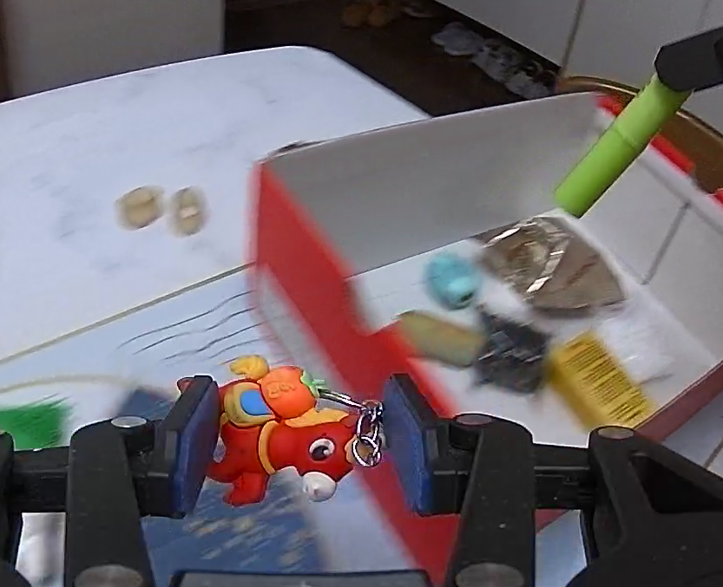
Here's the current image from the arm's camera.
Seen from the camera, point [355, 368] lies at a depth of 11.6 inches.
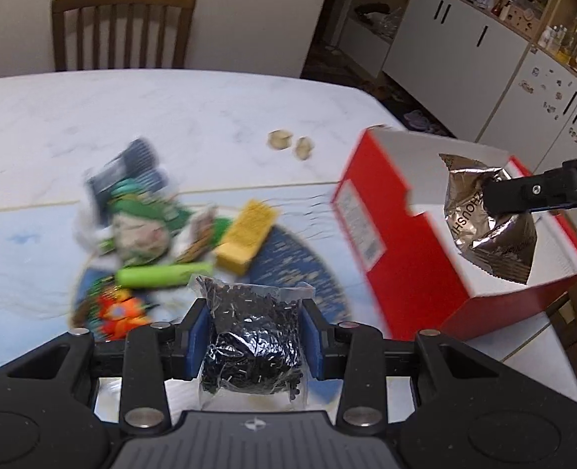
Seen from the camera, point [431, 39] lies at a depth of 83.2 inches.
